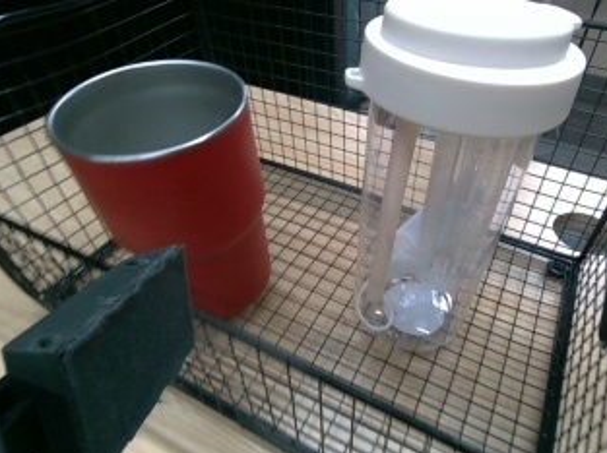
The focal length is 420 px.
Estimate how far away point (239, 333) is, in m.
0.149
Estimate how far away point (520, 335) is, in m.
0.266
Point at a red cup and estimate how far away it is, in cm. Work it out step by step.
Pixel: (167, 182)
Endpoints: (93, 207), (261, 177)
Span in pixels = sqrt((261 - 93)**2 + (207 - 177)**2) = 171 px
Physical span ~ 7.4 cm
Distance from the camera = focal length * physical span / span in pixels = 420 * 7.4 / 171 = 18.2 cm
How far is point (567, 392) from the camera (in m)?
0.230
